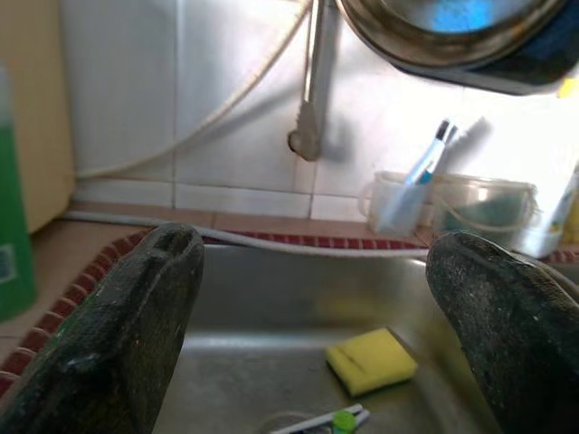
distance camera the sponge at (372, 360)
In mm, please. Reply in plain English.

The distance from the camera to the sponge at (372, 360) is 453 millimetres.

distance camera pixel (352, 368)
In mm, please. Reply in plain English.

The distance from the camera to pixel (352, 368) is 441 millimetres.

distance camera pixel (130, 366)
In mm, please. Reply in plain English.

The distance from the camera to pixel (130, 366) is 60 millimetres.

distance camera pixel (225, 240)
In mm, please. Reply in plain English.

The distance from the camera to pixel (225, 240) is 436 millimetres.

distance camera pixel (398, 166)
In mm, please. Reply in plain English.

The distance from the camera to pixel (398, 166) is 524 millimetres.

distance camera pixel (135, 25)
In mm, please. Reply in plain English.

The distance from the camera to pixel (135, 25) is 421 millimetres.

